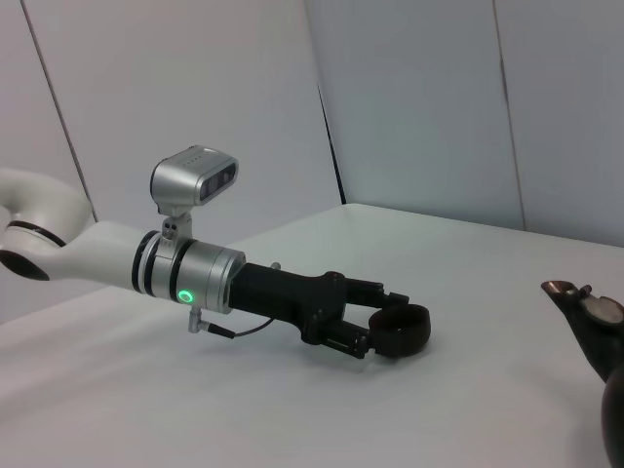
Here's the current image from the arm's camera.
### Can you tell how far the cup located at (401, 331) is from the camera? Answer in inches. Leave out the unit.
18.5

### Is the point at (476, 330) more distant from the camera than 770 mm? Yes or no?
no

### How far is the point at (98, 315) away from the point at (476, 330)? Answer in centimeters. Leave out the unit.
47.8

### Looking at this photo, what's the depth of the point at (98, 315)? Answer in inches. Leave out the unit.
29.5

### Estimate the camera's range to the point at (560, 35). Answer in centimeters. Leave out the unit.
59.1

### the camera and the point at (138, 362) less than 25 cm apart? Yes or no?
no

